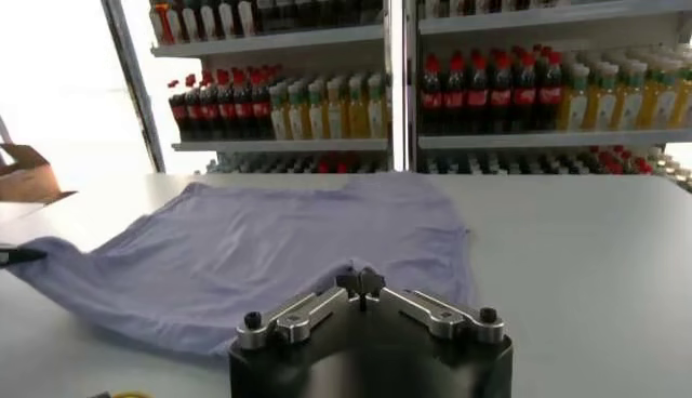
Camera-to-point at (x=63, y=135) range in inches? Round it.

About 92 inches

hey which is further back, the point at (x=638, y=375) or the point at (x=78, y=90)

The point at (x=78, y=90)

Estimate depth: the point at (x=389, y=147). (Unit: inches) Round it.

About 45 inches

